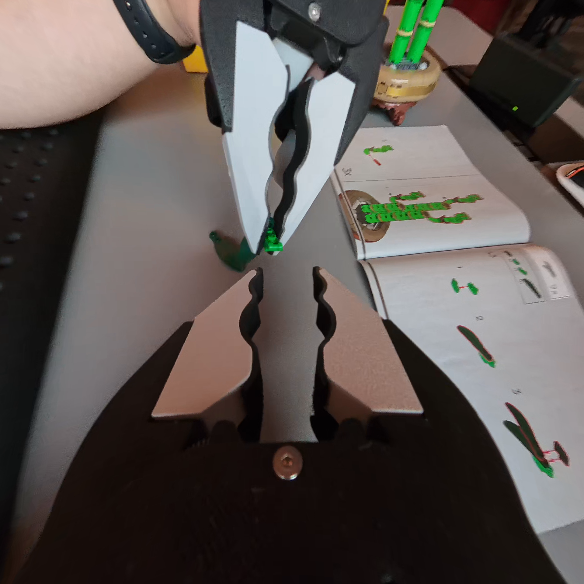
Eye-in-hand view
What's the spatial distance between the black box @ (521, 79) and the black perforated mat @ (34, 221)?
roughly 56.6 cm
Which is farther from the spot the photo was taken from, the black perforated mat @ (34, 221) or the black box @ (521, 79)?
the black box
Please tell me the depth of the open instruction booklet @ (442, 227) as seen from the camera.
roughly 23.1 cm
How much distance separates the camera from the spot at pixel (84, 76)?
roughly 20.4 cm
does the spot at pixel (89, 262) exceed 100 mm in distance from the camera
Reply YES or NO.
YES
